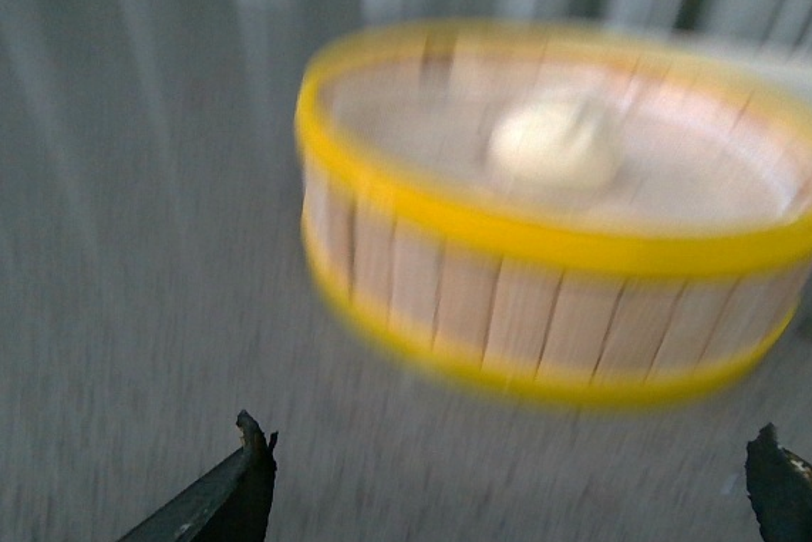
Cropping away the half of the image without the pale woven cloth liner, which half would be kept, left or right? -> right
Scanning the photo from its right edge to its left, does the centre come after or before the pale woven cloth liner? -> after
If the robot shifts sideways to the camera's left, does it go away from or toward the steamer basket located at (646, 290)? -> away from
